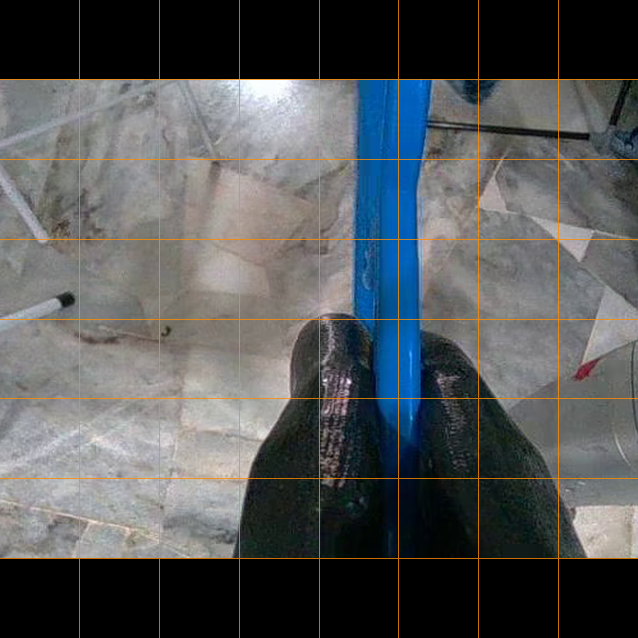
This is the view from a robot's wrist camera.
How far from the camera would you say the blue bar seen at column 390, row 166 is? 78mm
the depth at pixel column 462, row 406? 67mm
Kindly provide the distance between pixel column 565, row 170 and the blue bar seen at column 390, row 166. 1296mm
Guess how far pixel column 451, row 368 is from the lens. 73mm
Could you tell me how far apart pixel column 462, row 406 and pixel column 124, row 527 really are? 822mm
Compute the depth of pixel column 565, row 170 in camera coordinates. 1194mm
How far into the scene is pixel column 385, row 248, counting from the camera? 77mm
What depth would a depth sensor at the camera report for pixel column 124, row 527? 772mm
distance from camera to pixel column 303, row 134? 1264mm
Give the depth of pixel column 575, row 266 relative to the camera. 1030mm
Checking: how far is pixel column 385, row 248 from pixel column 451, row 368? 20mm
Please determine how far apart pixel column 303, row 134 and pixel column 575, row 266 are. 696mm
